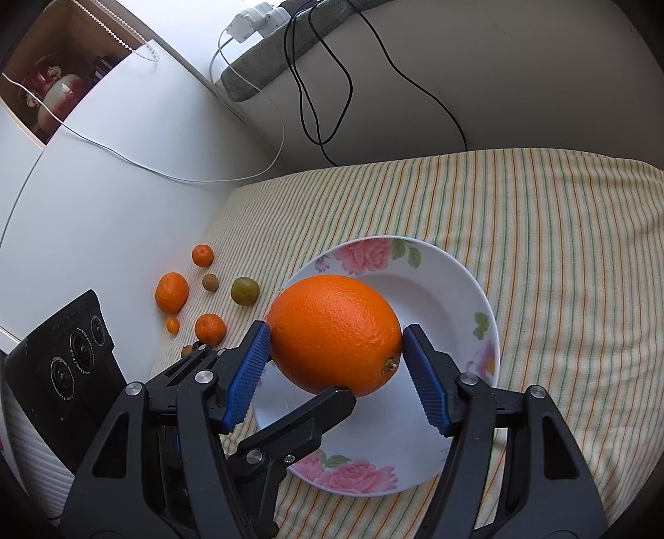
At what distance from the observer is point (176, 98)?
0.355m

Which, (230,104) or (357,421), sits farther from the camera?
(230,104)

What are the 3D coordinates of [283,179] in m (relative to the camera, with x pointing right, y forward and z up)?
(-0.076, 0.369, 0.126)

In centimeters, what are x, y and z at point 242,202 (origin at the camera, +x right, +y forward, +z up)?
(-15.7, 41.6, 10.4)

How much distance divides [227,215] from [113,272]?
0.788ft

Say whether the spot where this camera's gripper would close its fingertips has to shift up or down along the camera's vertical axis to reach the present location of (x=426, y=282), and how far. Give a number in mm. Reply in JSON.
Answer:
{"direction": "up", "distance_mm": 23}

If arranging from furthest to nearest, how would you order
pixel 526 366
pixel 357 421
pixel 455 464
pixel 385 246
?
1. pixel 385 246
2. pixel 357 421
3. pixel 526 366
4. pixel 455 464

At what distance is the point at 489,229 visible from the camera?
0.168 m

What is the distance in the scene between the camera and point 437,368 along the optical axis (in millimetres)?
79

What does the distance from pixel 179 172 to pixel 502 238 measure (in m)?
0.506

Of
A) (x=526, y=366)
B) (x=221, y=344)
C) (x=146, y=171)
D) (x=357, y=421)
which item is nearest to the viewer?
(x=526, y=366)

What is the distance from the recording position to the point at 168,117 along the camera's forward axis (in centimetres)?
35.5

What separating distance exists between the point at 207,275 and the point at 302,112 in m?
0.308

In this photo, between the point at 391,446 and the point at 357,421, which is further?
the point at 357,421

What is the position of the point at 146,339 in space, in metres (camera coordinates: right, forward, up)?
(-0.354, 0.372, -0.147)

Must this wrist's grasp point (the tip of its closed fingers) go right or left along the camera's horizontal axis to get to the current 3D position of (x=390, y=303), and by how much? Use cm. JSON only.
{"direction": "right", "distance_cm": 3.9}

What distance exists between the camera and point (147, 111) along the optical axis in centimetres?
31.7

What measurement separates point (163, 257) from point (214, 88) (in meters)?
0.361

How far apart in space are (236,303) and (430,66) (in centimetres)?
38.4

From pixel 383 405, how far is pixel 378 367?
0.069 metres

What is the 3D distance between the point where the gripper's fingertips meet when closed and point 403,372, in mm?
61

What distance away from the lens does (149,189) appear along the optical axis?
35.8 centimetres

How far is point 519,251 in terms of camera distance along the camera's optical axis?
14.7 centimetres

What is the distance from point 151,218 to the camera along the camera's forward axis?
1.217 feet

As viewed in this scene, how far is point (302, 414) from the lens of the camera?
0.272 ft

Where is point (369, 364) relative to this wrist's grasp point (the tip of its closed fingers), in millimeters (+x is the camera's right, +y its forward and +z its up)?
(14, -31, -5)
